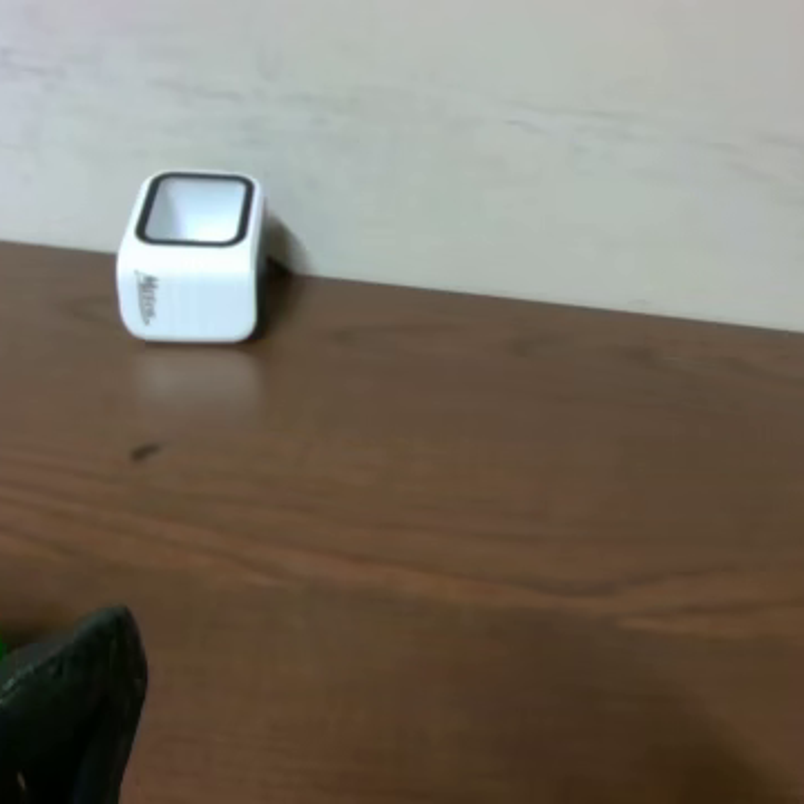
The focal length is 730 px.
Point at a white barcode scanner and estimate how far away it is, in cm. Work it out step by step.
Position in the image: (186, 260)
Endpoints: (119, 256), (257, 256)
Size in the image = 257 - 119 = 138 px
Physical size ≈ 8.6 cm
Depth = focal length * physical size / size in the image = 730 * 8.6 / 138 = 45.5 cm
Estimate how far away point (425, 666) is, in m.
0.29
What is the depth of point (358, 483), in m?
0.38
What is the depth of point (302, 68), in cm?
53.4
